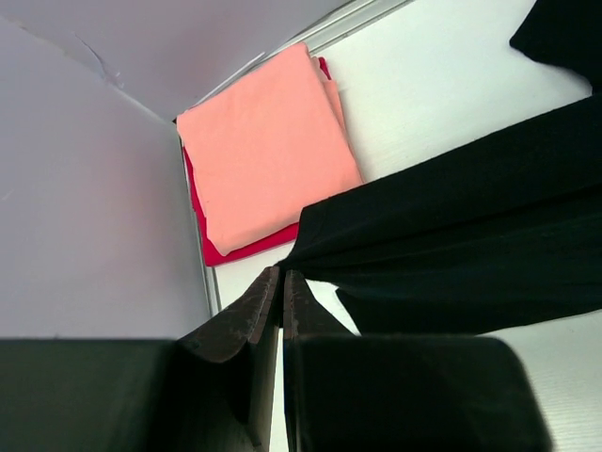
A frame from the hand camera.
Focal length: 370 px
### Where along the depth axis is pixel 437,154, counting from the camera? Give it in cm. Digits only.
45.0

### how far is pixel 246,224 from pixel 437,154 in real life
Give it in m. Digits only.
0.258

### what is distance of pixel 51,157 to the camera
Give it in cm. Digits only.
43.5

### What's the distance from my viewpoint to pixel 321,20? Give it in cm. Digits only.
56.1

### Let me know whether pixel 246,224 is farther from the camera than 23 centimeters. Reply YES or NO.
YES.

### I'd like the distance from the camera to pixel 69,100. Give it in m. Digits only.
0.487

